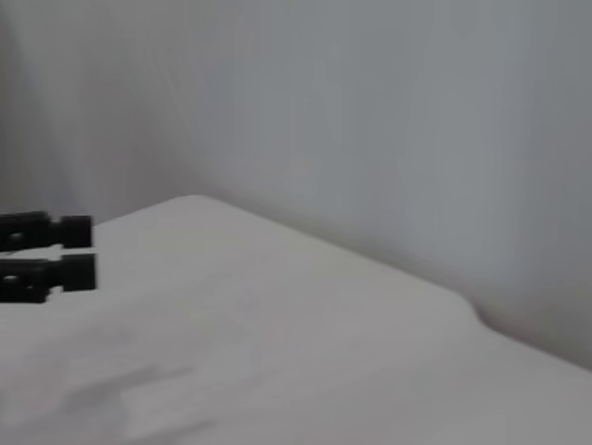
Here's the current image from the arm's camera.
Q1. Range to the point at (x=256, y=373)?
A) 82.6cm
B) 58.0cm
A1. B

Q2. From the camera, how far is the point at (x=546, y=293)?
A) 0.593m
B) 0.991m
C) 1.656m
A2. A

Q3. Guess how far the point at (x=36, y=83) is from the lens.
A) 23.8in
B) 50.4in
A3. B

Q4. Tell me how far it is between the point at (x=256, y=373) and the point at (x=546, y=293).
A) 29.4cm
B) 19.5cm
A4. B

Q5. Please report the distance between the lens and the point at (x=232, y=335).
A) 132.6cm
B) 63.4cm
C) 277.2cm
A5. B

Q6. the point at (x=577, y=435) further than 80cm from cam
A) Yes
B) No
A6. B

